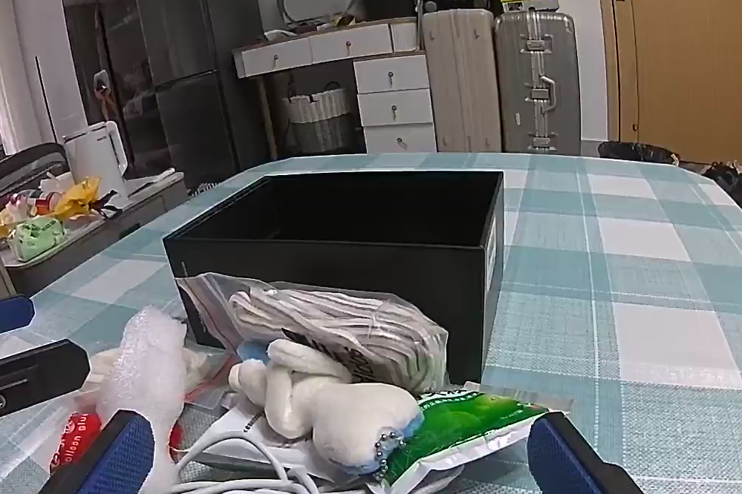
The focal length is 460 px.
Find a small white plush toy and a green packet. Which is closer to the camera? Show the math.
Small white plush toy: at (304, 390), depth: about 17.5 cm
Green packet: at (461, 426), depth: about 15.3 cm
Depths: 15.3 < 17.5
Closer to the camera: green packet
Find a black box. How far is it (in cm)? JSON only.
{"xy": [375, 219], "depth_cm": 31.6}
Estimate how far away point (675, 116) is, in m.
1.76
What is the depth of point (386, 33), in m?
1.77
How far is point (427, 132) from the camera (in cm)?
194.2
